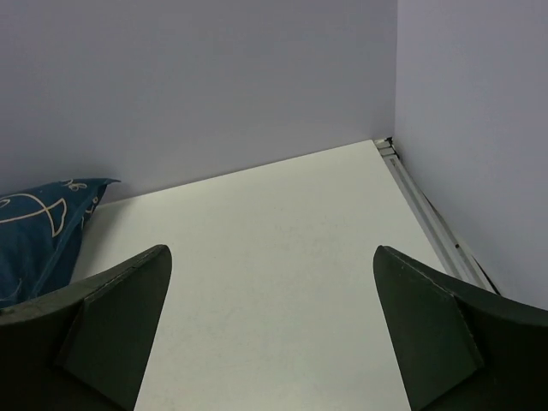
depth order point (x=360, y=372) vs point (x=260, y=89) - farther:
Point (x=260, y=89)
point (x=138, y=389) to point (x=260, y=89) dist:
70.5 centimetres
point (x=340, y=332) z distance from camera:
53.0 centimetres
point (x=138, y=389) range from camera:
11.7 centimetres
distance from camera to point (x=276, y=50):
68.8 centimetres
